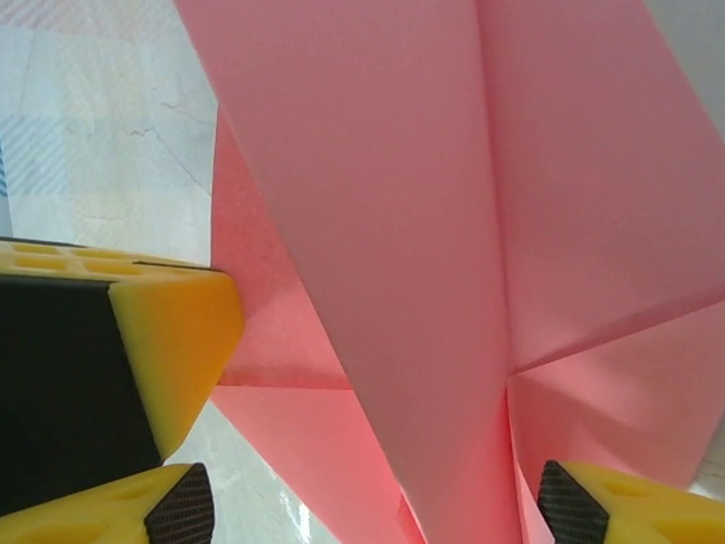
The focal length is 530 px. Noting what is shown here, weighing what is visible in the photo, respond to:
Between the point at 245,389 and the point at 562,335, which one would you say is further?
the point at 245,389

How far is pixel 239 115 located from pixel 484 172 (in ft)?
0.172

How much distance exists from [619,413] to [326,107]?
8.3 centimetres

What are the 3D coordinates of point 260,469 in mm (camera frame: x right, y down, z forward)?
(-43, 84, 221)

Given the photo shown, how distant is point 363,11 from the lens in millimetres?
101

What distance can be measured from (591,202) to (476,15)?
47 millimetres

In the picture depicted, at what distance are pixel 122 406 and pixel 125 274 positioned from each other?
2.6 centimetres

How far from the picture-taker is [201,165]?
0.216 m

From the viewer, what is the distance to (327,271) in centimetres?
10.2

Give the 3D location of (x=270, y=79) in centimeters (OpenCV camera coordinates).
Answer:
(-1.7, -3.5, 9.7)

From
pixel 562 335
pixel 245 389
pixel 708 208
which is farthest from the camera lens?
pixel 245 389

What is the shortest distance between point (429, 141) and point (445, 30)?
2.3 centimetres

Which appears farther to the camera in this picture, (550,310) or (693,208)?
(550,310)

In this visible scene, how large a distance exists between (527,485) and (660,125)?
83 millimetres

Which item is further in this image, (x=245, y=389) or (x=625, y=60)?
(x=245, y=389)

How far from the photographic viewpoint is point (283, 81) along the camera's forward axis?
0.097 m

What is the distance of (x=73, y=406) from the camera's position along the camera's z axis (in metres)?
0.085

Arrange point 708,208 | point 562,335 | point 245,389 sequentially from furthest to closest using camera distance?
point 245,389
point 562,335
point 708,208

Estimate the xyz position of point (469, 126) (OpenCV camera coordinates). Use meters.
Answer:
(0.023, -0.031, 0.112)

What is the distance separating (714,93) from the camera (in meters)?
0.084

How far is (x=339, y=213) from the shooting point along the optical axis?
102 mm

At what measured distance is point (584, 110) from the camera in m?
0.100

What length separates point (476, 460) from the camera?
118mm
